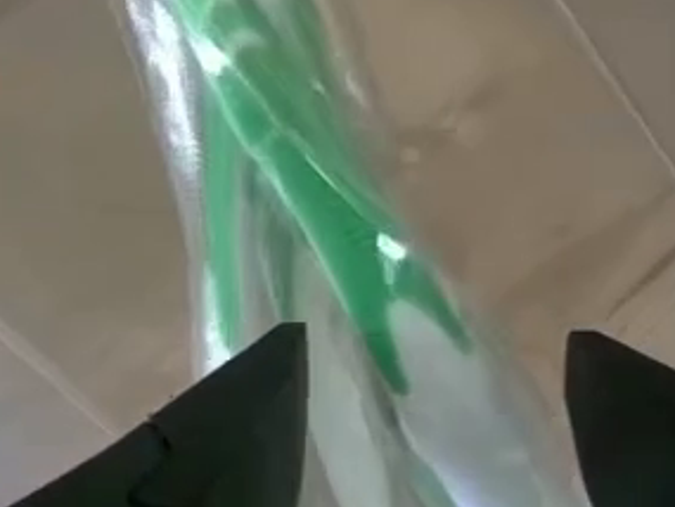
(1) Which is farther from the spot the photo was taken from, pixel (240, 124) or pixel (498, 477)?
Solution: pixel (498, 477)
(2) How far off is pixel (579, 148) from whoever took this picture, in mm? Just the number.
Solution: 152
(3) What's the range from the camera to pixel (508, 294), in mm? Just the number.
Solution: 157
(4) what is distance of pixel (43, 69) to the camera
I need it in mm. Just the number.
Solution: 130
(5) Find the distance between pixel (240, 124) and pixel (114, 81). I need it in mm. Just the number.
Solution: 24
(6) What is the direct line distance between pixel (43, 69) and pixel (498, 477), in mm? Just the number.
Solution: 117
